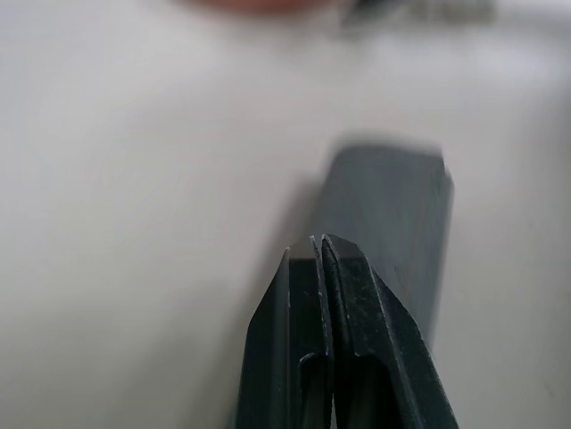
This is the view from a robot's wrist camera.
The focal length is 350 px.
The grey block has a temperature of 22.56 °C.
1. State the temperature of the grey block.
The grey block's temperature is 22.56 °C.
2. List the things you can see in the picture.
black gripper jaws, grey block, pale surface, blurry reddish object, blurry dark object
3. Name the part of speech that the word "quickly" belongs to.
adverb
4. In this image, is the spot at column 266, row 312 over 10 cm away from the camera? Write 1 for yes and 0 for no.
0
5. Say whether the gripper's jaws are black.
Yes, they are black.
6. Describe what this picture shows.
Black gripper jaws point towards a blurry grey block lying on a pale surface, with other out-of-focus objects at the top edge.
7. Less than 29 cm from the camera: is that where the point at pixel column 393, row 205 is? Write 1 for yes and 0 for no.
1
